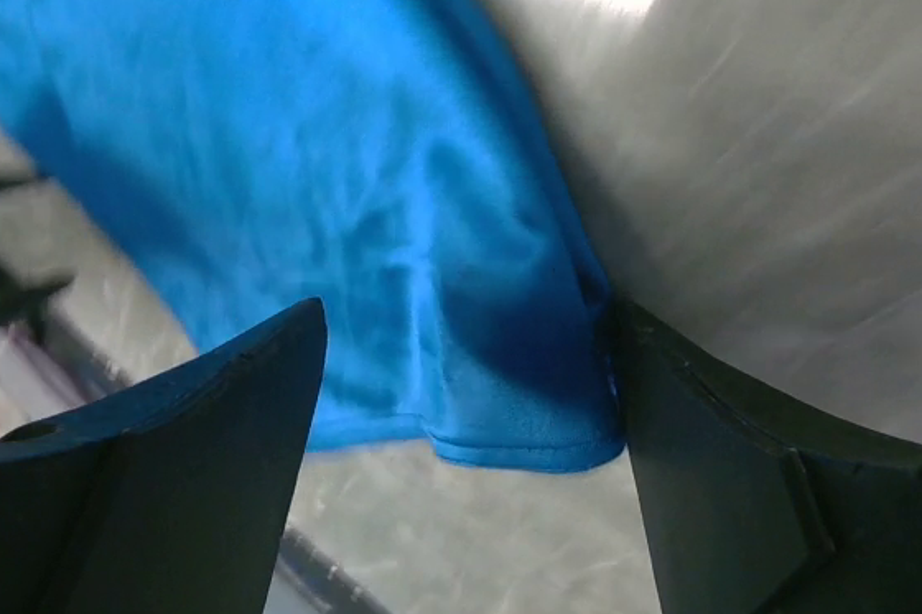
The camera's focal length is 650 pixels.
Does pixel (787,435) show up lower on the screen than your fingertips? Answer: yes
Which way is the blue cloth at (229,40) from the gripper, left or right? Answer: left
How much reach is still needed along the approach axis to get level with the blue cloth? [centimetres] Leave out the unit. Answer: 6.8
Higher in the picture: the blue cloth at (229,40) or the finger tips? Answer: the blue cloth at (229,40)
